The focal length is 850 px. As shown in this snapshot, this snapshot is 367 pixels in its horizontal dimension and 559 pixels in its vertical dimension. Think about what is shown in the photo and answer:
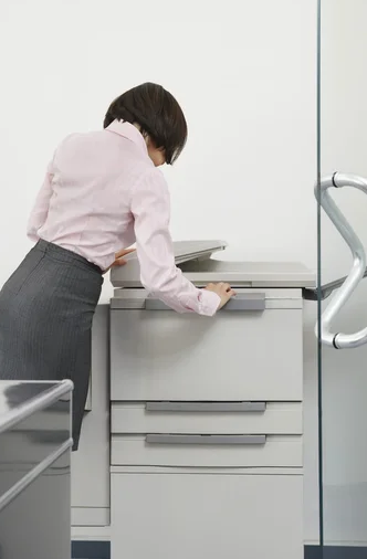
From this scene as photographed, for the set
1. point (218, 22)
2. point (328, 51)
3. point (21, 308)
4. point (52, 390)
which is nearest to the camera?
point (52, 390)

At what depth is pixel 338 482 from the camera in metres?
1.54

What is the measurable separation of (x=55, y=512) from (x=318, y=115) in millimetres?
817

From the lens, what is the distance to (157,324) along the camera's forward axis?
2.10 meters

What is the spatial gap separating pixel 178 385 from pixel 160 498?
0.29m

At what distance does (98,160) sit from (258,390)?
67 cm

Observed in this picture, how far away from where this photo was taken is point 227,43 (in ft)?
8.94

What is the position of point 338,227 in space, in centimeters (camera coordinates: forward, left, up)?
(153, -28, 9)

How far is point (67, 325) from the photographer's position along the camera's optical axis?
6.45 feet

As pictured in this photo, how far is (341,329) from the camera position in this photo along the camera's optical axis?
1.56m

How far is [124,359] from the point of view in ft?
6.88

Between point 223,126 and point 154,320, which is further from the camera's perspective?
point 223,126

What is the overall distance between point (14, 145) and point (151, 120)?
85cm

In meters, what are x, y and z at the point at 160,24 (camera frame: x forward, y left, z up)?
(2.74, 0.07, 0.82)

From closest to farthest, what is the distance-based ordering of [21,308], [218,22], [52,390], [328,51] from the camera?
[52,390] < [328,51] < [21,308] < [218,22]

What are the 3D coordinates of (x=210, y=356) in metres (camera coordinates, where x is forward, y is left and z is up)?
(2.08, -0.07, -0.19)

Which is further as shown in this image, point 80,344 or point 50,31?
point 50,31

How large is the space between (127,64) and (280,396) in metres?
1.26

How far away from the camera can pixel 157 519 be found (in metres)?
2.10

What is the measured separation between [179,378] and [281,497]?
0.38 meters

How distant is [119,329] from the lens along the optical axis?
2.10 m

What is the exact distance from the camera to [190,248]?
220cm
